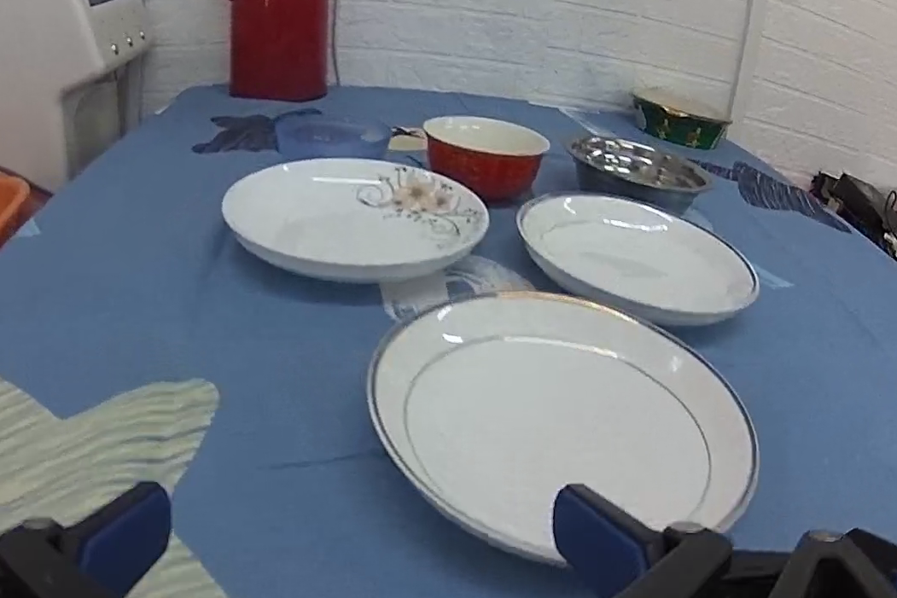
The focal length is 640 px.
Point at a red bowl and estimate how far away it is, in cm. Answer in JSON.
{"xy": [485, 155], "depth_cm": 47.7}
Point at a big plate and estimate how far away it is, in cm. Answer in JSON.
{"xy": [561, 426], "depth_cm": 28.6}
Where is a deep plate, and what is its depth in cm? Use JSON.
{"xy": [638, 258], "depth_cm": 44.7}
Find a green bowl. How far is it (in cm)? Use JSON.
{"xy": [681, 115], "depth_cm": 78.2}
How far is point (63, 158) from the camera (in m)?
0.727
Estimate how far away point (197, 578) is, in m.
0.208
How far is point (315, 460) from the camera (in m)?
0.268
